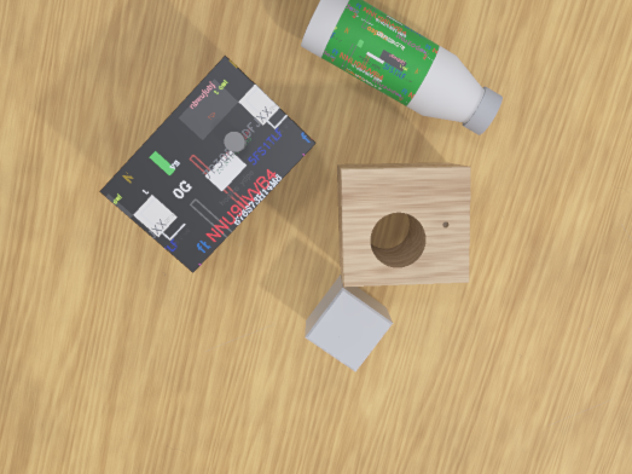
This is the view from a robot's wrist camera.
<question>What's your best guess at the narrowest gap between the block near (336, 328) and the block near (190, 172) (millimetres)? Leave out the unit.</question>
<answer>78</answer>
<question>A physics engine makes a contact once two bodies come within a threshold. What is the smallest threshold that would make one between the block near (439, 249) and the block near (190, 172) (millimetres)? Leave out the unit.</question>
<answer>21</answer>
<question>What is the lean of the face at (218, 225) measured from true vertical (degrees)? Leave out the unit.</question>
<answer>90</answer>
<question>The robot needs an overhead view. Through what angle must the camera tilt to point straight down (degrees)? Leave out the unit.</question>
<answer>9</answer>
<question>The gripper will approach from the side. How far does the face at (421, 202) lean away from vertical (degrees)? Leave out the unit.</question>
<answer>90</answer>
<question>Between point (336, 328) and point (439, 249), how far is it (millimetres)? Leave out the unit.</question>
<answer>91</answer>
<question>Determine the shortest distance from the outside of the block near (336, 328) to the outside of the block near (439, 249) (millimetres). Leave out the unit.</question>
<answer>7</answer>
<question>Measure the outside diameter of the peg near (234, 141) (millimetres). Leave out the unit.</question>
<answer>12</answer>
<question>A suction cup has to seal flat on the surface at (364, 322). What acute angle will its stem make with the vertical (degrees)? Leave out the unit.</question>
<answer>0</answer>
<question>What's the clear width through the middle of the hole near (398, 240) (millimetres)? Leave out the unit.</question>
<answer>35</answer>
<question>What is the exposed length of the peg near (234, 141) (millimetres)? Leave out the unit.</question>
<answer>10</answer>
